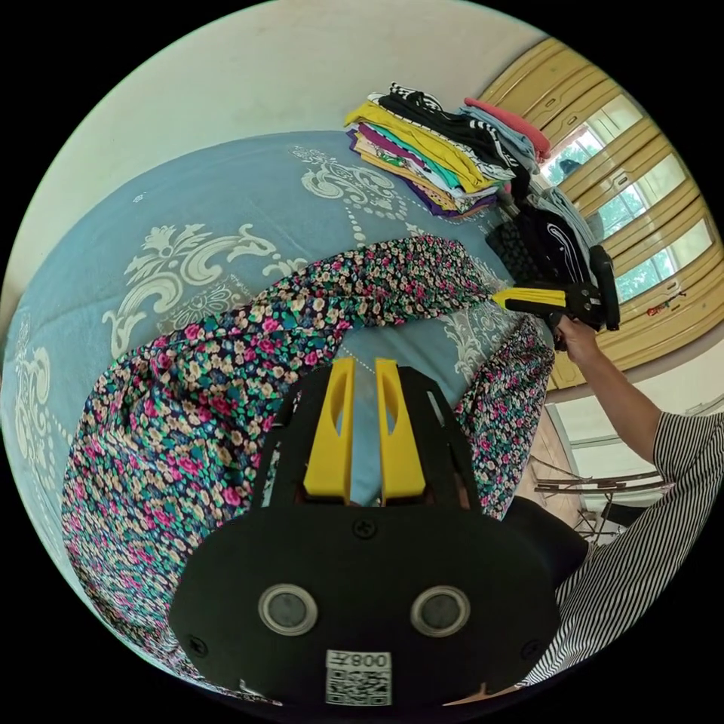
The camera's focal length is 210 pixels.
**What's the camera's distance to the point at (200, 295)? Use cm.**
31.2 centimetres

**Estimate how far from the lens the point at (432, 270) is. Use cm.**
54.6 centimetres

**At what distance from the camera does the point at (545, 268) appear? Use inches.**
26.0 inches

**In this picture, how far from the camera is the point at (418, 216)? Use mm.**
627 millimetres

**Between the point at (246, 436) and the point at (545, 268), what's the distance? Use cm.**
116.8 centimetres

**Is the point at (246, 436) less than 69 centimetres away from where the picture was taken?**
yes

